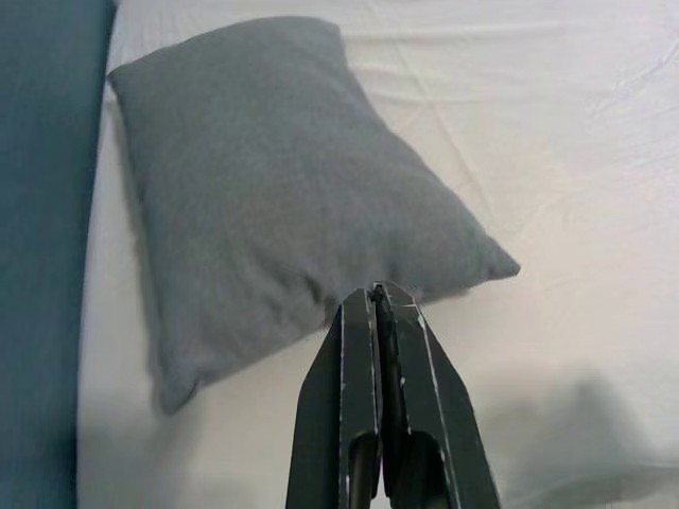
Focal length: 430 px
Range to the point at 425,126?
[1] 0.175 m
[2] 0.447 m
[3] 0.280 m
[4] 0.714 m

2

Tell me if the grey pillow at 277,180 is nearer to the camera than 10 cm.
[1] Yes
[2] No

2

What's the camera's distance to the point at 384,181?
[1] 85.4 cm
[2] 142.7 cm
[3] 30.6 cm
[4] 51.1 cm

3

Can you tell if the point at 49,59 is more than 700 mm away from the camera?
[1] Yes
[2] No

2

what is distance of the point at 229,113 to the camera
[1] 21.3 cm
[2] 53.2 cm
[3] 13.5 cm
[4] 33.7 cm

4

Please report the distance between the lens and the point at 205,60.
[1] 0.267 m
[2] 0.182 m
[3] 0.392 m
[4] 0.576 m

3

